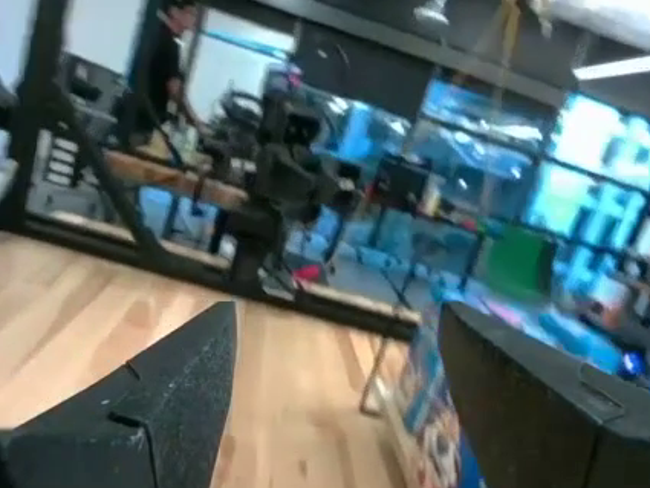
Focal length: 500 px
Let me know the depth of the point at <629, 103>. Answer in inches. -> 168.1 inches
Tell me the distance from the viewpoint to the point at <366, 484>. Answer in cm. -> 40.6 centimetres
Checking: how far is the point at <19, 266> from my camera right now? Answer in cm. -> 58.1 centimetres
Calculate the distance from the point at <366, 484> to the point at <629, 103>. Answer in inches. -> 189.6 inches
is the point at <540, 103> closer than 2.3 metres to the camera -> Nope
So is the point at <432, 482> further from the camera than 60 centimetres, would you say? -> Nope
